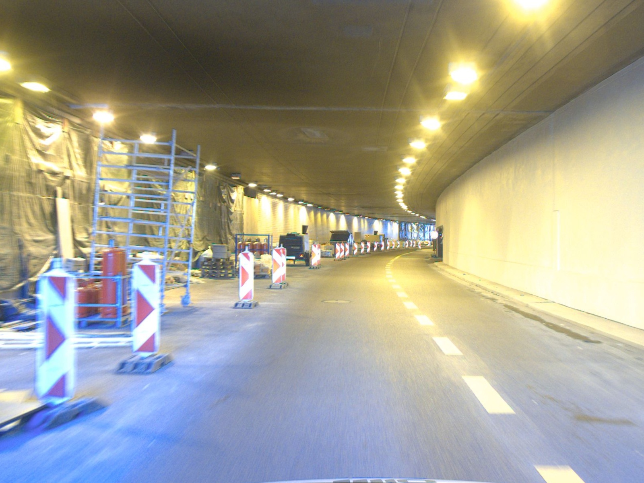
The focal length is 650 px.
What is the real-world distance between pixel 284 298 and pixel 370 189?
24.6 m

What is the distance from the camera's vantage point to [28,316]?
11.8m

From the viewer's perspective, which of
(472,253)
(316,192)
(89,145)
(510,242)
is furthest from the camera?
(316,192)

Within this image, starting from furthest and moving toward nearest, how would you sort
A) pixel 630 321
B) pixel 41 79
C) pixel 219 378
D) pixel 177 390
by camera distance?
pixel 41 79 → pixel 630 321 → pixel 219 378 → pixel 177 390

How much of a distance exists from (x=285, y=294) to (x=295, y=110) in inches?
196

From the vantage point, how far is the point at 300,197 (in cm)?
5050

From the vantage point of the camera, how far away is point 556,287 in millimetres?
15184

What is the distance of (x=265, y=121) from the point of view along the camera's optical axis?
57.1ft

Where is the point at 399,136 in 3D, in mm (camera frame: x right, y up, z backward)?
(2327, 2988, -19341)

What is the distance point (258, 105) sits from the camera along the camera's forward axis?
593 inches

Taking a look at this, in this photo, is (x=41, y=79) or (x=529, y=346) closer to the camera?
(x=529, y=346)

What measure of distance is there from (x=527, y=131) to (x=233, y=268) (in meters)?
12.8

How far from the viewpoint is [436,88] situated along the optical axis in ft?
42.9

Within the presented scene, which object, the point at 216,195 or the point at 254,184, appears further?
the point at 254,184

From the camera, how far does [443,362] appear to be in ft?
26.8

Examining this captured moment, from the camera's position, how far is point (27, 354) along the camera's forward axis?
8.61 m

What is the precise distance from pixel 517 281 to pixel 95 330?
12.5 meters

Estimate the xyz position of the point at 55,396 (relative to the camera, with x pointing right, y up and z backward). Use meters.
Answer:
(-2.28, -1.27, -5.69)

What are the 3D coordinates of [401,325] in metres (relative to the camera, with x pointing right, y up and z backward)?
(1.43, -1.44, -11.69)

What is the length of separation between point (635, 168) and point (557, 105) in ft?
13.1

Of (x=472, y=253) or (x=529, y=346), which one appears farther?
(x=472, y=253)

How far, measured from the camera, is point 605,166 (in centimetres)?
1222

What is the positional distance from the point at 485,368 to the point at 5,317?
8376mm
